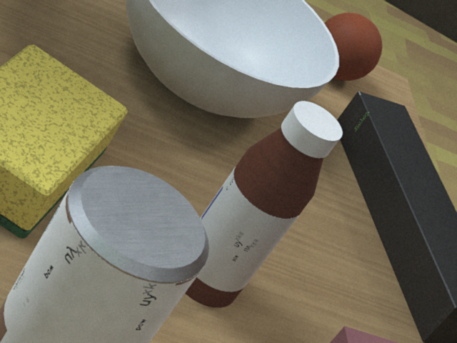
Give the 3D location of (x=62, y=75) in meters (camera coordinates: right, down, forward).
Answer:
(-0.101, -0.058, 0.648)

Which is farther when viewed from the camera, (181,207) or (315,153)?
(315,153)

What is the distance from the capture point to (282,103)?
732 millimetres

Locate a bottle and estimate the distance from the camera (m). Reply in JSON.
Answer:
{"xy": [262, 201], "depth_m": 0.574}

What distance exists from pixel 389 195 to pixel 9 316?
1.189 ft

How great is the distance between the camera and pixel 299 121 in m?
0.56

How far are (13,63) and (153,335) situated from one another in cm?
22.9

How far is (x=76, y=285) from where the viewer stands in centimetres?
43.9

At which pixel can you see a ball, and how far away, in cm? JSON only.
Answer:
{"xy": [355, 45], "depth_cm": 86.9}

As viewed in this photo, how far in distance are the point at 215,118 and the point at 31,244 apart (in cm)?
22.2

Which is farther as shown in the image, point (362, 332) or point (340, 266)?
point (340, 266)

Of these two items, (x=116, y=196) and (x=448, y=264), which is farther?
(x=448, y=264)

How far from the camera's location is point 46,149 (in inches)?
23.23

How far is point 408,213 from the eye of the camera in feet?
2.43

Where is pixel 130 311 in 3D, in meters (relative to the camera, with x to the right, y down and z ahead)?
(-0.041, 0.058, 0.443)

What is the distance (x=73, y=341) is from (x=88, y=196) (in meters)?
0.06

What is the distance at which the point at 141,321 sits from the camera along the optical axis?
45.1cm

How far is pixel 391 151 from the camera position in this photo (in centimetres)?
78.4

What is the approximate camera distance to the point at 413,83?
2908mm
